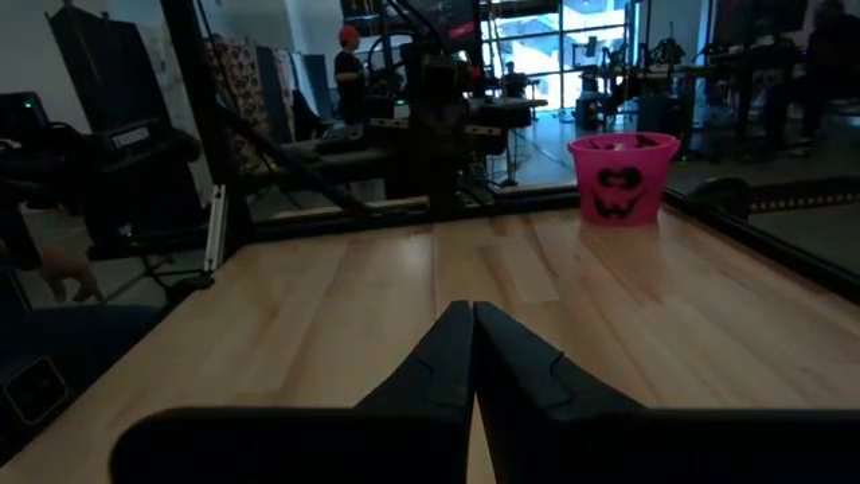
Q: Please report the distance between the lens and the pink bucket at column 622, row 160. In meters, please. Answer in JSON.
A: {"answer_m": 0.602}
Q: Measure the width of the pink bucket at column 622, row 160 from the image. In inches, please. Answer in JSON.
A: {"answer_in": 4.7}
